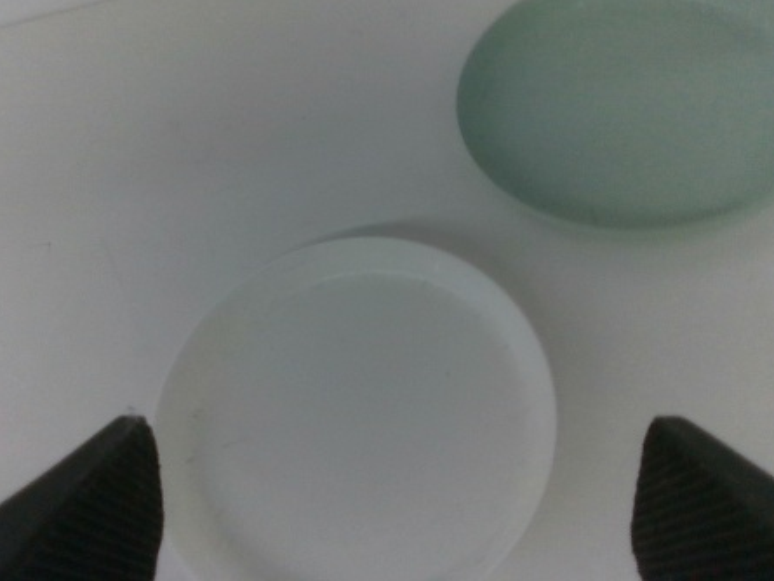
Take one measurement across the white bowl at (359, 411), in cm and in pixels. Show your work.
Physical size ~ 18.6 cm
Edge pixels: (159, 408), (555, 408)
Size in pixels = 555 - 159 = 396 px
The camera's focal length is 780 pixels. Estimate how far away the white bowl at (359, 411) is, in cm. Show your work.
Depth = focal length * physical size / size in pixels = 780 * 18.6 / 396 = 36.6 cm
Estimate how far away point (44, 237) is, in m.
0.469
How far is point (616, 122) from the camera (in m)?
0.415
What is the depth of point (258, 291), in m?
0.409
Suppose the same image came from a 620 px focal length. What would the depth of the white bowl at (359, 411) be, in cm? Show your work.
Depth = focal length * physical size / size in pixels = 620 * 18.6 / 396 = 29.1 cm
